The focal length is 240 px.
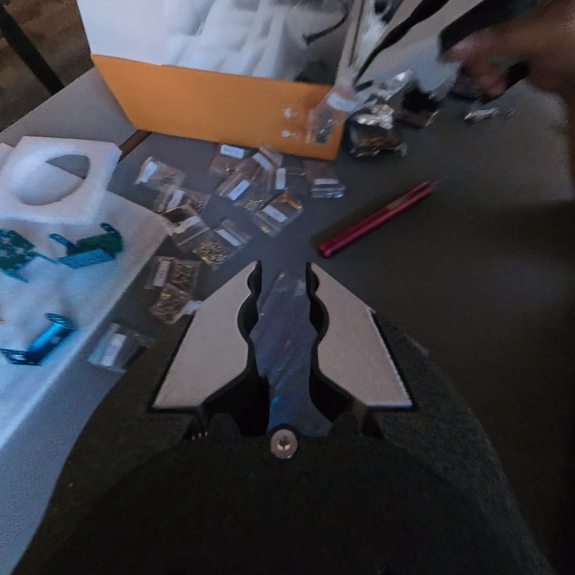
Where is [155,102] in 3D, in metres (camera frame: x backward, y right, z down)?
(-0.296, -0.162, -0.227)

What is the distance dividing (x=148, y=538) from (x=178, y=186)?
1.109ft

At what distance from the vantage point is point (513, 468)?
0.211 m

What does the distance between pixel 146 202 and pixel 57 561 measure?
33.1cm

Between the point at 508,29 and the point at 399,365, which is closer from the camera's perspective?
the point at 399,365

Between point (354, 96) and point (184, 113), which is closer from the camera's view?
point (354, 96)

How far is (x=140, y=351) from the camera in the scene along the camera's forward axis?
0.777ft

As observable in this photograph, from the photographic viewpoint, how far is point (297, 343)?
24.4 centimetres

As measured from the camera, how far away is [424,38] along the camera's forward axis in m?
0.179

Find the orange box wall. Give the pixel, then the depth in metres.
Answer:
[217,102], 0.282 metres

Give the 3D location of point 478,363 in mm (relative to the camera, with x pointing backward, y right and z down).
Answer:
(-242, 191, 76)

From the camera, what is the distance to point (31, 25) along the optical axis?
1.698 m

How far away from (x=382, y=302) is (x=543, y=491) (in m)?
0.204

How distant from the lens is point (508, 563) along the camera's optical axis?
0.124ft

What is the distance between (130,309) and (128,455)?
0.784 feet

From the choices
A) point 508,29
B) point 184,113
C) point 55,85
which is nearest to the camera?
point 508,29

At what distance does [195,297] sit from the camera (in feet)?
0.844

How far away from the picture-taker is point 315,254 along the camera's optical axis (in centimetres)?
27.9
